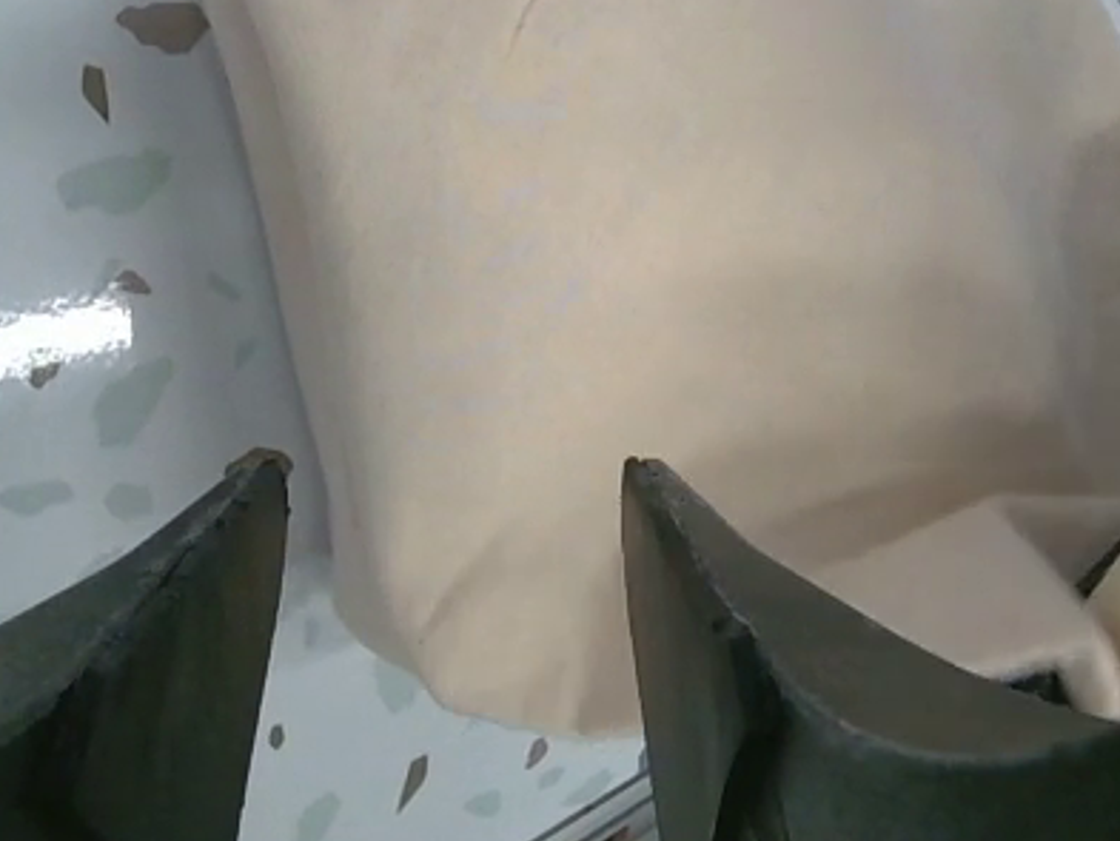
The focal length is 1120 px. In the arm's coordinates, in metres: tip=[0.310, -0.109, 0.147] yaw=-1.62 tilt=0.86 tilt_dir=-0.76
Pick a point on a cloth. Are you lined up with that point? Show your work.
Cloth: at (736, 163)
Spot straight below the gripper: (116, 285)
Offset right in the image: about 0.137 m
Offset up in the image: about 0.025 m
Image right, in the arm's axes = (cos(yaw), sin(yaw)) = (cos(-1.62), sin(-1.62)) = (-0.049, -0.999)
Image up, in the arm's axes = (-sin(yaw), cos(yaw)) = (0.999, -0.049)
Move = offset right * image right + offset up * image up = 0.137 * (-0.049, -0.999) + 0.025 * (0.999, -0.049) = (0.018, -0.138) m
New position = tip + move = (0.310, -0.109) + (0.018, -0.138) = (0.328, -0.247) m
Distance to move = sqrt(0.018^2 + (-0.138)^2) = 0.139 m
Lined up (within 0.02 m)? 0.139 >= 0.02, so no
